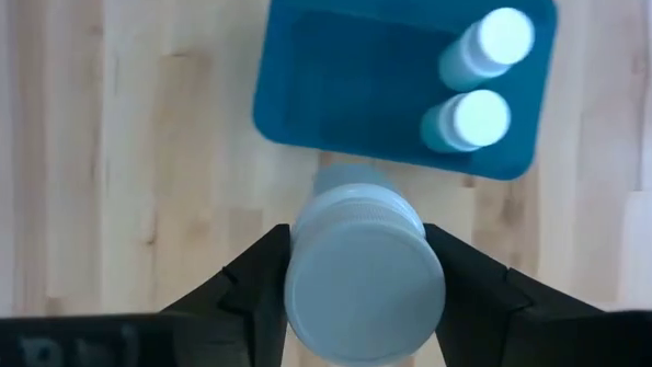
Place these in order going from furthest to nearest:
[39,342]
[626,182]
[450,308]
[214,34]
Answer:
[626,182]
[214,34]
[450,308]
[39,342]

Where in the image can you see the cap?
[362,284]

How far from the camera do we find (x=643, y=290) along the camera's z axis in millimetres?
327

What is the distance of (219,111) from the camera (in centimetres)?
28.8

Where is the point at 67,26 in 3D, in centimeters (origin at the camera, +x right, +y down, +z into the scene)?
(-20.8, -12.6, 28.5)

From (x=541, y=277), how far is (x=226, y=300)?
1.067 ft

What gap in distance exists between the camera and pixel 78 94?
28.8 centimetres

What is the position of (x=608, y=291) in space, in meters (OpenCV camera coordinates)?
(0.262, 0.101, 0.326)

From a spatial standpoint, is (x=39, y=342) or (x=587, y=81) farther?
(x=587, y=81)

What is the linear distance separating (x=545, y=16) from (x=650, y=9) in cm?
14.7

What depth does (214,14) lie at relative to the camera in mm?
286

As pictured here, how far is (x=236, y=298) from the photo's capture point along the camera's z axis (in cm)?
6.3

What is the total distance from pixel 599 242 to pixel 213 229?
0.34 m

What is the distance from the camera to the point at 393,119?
0.954ft

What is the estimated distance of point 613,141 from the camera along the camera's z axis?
307 millimetres

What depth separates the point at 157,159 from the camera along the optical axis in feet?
0.95

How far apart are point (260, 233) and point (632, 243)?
13.21 inches

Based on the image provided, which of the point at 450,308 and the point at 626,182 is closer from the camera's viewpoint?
the point at 450,308
